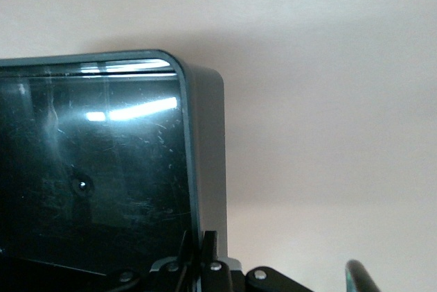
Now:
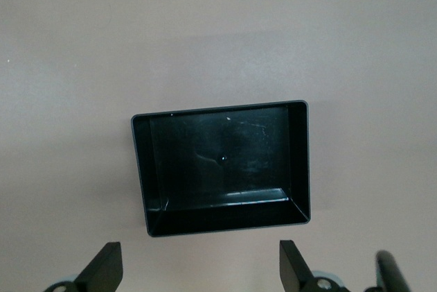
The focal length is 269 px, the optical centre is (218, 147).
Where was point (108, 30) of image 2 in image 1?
out of view
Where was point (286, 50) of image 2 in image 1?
out of view
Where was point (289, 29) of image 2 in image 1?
out of view
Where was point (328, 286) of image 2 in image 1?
on the gripper
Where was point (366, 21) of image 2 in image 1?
out of view
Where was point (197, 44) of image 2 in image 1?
out of view
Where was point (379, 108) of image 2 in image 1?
out of view
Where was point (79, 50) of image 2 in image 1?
out of view
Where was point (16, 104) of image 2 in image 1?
out of view
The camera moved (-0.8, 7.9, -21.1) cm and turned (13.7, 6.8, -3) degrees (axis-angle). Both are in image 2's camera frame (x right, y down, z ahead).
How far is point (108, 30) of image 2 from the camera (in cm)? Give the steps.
In image 1: out of view, so can't triangulate
Estimated depth ≈ 54.7 cm
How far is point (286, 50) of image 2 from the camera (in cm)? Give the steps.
In image 1: out of view, so can't triangulate
Estimated depth ≈ 55.4 cm
